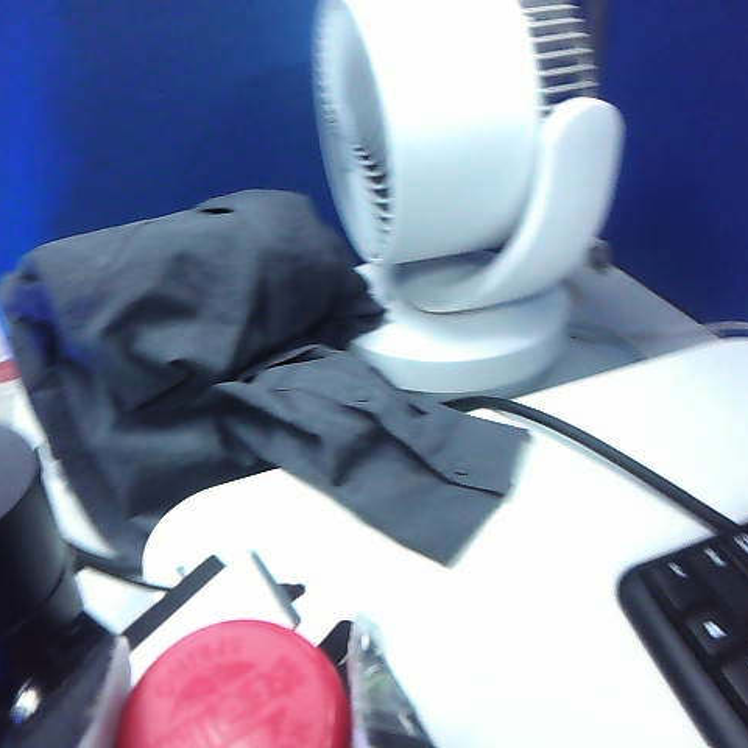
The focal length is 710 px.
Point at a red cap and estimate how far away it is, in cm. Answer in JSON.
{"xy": [197, 692], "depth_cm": 9.7}
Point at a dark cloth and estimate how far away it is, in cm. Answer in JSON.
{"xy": [137, 320], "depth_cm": 44.3}
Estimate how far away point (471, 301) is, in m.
0.547
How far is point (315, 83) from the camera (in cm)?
60.3
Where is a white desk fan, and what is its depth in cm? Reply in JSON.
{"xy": [471, 147], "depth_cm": 44.5}
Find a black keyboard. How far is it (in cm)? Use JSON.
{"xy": [709, 606], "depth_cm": 32.6}
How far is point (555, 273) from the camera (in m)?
0.514
